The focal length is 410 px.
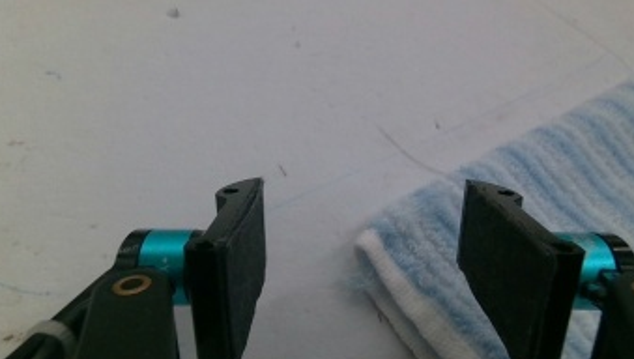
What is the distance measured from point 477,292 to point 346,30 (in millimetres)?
143

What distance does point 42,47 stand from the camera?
0.17 metres

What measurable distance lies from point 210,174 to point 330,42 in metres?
0.09

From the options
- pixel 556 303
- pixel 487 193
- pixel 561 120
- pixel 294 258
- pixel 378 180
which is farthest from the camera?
pixel 561 120

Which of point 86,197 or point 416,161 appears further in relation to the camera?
point 416,161

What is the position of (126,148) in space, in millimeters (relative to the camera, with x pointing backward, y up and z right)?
(-138, 10, -64)

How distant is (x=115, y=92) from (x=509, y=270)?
145 millimetres

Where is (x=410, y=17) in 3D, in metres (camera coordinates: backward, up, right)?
(-0.206, 0.082, 0.047)

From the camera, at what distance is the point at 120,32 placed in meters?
0.17

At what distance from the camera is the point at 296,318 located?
4.28 inches

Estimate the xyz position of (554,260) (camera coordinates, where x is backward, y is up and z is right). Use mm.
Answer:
(-65, -13, 39)

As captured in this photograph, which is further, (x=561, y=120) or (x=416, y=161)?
(x=561, y=120)

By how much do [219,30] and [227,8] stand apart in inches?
0.73

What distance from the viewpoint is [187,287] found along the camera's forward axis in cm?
7.4

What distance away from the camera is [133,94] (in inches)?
6.06

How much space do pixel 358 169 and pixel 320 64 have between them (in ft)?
0.19

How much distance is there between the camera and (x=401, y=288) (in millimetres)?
117

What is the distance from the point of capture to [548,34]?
211 mm

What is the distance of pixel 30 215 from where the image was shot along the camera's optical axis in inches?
4.70

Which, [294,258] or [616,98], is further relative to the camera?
[616,98]

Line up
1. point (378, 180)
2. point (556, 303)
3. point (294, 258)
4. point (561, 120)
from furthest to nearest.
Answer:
point (561, 120)
point (378, 180)
point (294, 258)
point (556, 303)

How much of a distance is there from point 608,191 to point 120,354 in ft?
0.54

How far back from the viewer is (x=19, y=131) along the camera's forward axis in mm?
138
